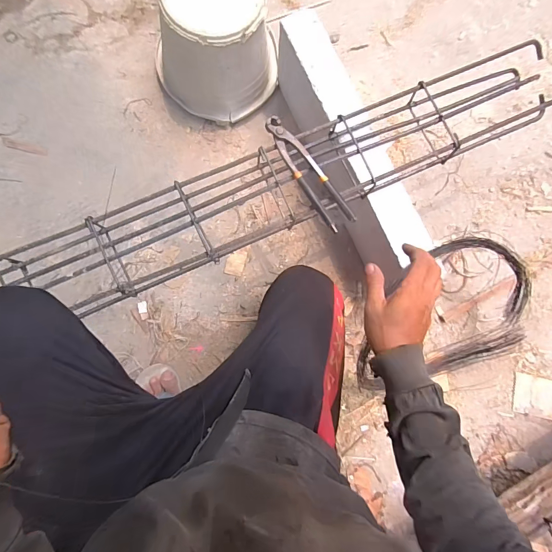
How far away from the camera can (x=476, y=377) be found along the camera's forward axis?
0.83 m

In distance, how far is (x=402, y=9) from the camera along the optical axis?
97.8cm

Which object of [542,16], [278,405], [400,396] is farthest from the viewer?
[542,16]

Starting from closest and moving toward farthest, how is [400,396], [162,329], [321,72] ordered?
1. [400,396]
2. [321,72]
3. [162,329]

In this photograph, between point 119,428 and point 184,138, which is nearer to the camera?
point 119,428

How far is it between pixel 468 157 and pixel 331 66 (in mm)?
462

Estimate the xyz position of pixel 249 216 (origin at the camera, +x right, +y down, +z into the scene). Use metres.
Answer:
(-0.065, -0.144, 0.848)

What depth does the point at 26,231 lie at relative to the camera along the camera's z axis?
814 mm

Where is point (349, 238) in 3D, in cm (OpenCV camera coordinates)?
(18.0, -9.2, 85.0)

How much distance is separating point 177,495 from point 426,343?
680 millimetres

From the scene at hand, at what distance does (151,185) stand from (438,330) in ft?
2.55

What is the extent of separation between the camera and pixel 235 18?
0.69 meters

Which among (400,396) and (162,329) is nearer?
(400,396)

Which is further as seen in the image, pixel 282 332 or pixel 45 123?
pixel 45 123

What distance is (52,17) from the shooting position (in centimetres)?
89.5

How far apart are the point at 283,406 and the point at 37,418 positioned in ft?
0.96

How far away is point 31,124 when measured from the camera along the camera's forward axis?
843 millimetres

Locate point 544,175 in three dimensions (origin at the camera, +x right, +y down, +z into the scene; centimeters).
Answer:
(71.2, -26.7, 92.5)

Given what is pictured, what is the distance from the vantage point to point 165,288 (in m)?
0.81

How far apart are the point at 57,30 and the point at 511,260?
3.954 feet

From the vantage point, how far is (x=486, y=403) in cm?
83.4

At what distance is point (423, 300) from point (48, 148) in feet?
2.96

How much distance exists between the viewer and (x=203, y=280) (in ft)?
2.69
